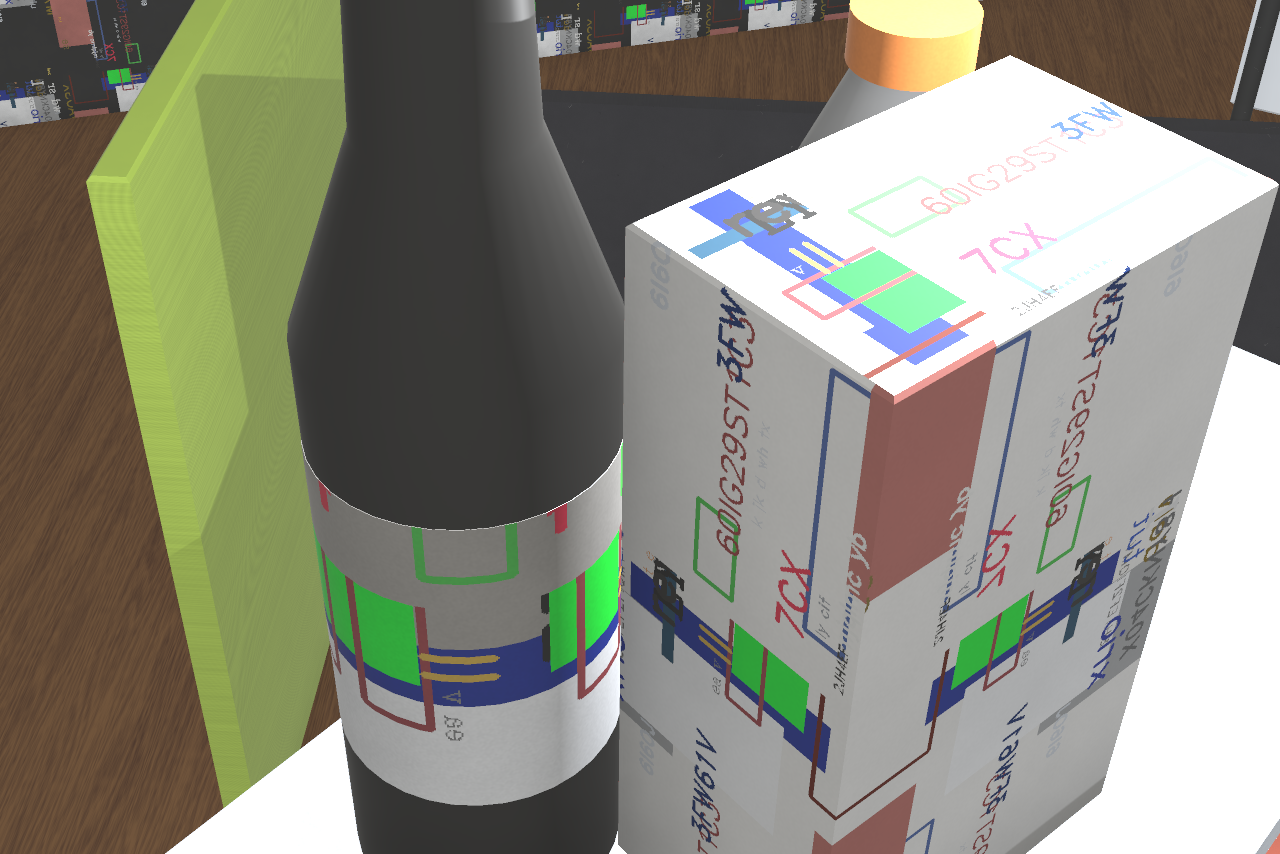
[INFO] the spot at (295,42) behind the spot at (832,186) (depth): 68.3in
[INFO] the spot at (509,745) camera range: 13.1in
[INFO] depth at the box located at (913,468): 10.2in
[INFO] the spot at (645,404) distance from lens: 11.7in
[INFO] real distance the box located at (913,468) to the spot at (982,432): 0.6in
[INFO] direct distance the spot at (509,745)–the spot at (645,404): 3.1in
